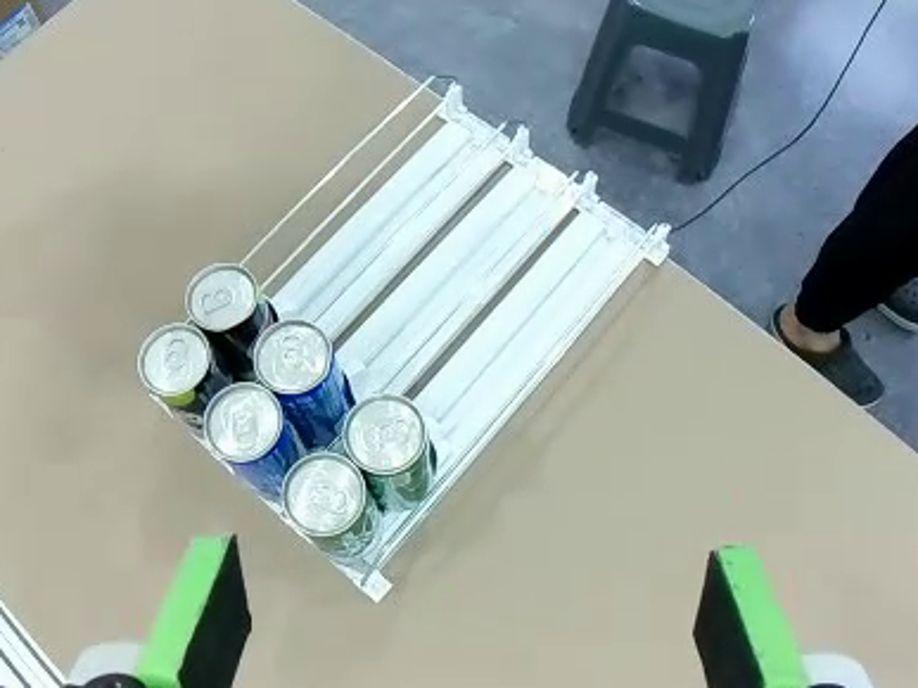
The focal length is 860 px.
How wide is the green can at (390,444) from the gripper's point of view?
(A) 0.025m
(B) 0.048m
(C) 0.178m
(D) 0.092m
B
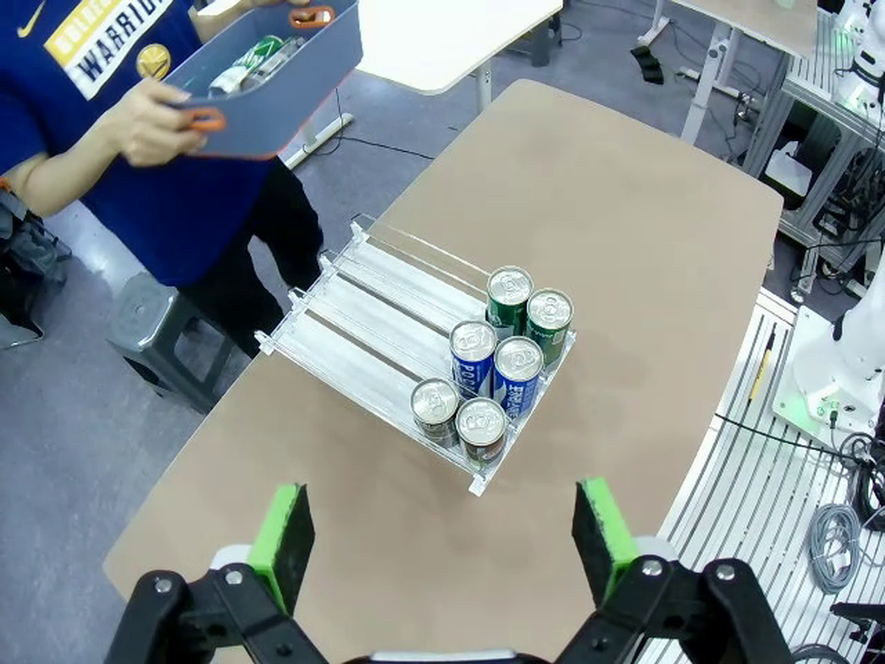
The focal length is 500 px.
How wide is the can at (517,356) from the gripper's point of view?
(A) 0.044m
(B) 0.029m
A
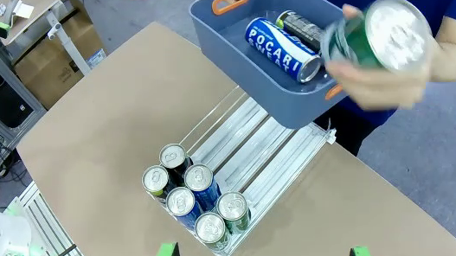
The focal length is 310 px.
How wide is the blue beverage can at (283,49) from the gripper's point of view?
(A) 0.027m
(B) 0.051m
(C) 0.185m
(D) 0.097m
B
